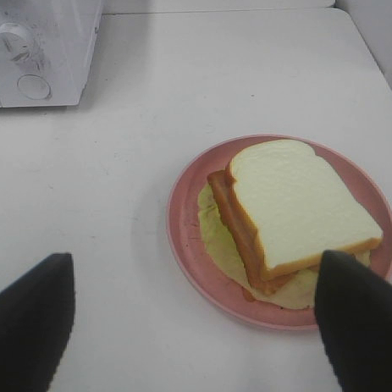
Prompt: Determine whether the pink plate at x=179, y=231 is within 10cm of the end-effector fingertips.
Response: No

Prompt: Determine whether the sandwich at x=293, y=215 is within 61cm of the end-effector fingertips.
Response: Yes

